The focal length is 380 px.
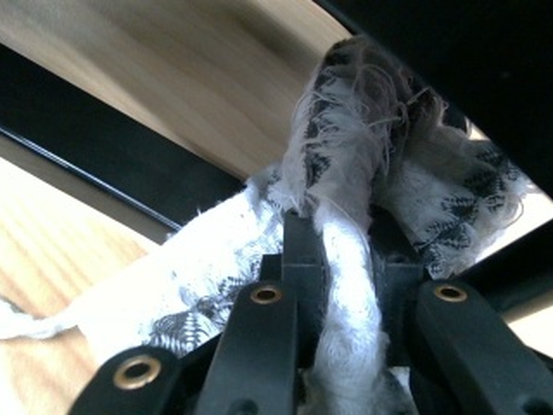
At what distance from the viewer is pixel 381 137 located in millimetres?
99

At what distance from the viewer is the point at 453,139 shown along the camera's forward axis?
0.11m

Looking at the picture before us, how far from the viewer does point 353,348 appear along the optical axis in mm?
72

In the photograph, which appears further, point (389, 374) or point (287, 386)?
point (389, 374)

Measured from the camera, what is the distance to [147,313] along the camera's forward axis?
8.6 cm

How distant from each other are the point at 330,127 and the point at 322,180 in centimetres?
1.4

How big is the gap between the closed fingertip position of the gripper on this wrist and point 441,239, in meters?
0.03

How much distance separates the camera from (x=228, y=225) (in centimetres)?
9.4

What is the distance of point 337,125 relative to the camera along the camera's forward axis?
94mm

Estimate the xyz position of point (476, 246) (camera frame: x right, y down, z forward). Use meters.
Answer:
(0.053, 0.010, 0.096)

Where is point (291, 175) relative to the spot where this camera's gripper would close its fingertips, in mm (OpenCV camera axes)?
(-13, -15, -16)

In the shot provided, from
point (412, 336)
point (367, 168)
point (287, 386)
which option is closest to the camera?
point (287, 386)

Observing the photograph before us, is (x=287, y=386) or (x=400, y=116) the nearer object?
(x=287, y=386)

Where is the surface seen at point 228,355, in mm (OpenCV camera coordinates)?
(-7, 22, 57)

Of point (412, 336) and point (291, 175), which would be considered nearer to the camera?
point (412, 336)

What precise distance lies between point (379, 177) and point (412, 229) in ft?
0.06

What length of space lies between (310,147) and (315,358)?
4.9 cm

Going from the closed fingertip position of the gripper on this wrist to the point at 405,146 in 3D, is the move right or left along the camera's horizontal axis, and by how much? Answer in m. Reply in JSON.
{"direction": "right", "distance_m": 0.022}

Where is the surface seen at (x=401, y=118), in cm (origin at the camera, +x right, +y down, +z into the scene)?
(3.6, -2.6, 10.5)

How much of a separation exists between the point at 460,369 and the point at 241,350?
0.106ft

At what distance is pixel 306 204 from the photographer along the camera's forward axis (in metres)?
0.09

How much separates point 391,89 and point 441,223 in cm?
4.1

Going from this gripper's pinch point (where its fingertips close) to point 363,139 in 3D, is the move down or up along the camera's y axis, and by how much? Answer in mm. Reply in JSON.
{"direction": "up", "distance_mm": 24}

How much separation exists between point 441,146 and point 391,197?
0.02 metres

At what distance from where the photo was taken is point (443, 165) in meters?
0.10

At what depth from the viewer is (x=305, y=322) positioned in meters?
0.08

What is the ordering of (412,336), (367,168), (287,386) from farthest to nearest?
1. (367,168)
2. (412,336)
3. (287,386)
